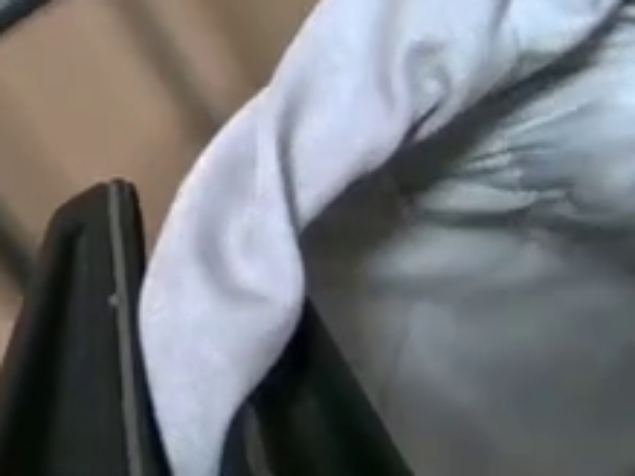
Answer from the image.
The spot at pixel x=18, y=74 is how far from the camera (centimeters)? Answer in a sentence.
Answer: Along the camera's viewing axis, the spot at pixel x=18, y=74 is 68 cm out.
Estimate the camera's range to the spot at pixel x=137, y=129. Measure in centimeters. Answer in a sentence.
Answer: The z-distance from the camera to the spot at pixel x=137, y=129 is 70 cm.
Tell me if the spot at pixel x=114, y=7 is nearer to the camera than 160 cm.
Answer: yes
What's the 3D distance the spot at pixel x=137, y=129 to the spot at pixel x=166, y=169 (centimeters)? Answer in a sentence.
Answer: As the crow flies, the spot at pixel x=137, y=129 to the spot at pixel x=166, y=169 is 5 cm.
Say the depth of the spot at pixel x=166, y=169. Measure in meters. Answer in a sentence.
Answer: From where the picture was taken, the spot at pixel x=166, y=169 is about 0.73 m away.
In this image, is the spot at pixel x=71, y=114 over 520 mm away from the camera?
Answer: yes
